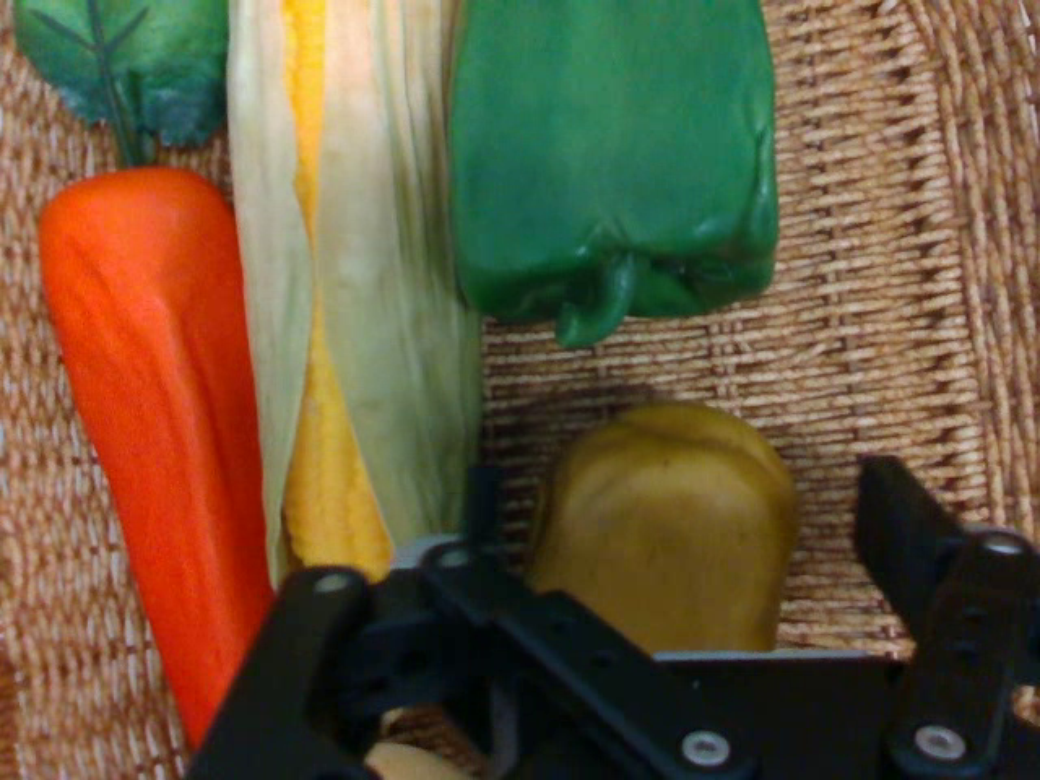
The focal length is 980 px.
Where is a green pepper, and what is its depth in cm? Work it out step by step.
Pixel: (610, 155)
Endpoints: (450, 174), (774, 174)
Span in the image = 774 - 450 = 324 px
True span: about 6.0 cm
Depth = focal length * true span / span in the image = 980 * 6.0 / 324 = 18.1 cm
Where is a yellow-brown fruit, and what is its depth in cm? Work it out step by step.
Pixel: (668, 519)
Endpoints: (540, 501), (792, 552)
Span in the image = sqrt((792 - 540)^2 + (552 - 501)^2) = 257 px
True span: about 5.0 cm
Depth = focal length * true span / span in the image = 980 * 5.0 / 257 = 19.1 cm
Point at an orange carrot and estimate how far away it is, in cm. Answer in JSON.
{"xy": [147, 423], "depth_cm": 20.7}
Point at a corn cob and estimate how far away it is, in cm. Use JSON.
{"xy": [351, 324], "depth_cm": 19.7}
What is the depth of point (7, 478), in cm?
21.0
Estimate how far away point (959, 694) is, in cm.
10.1
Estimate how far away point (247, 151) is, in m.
0.203
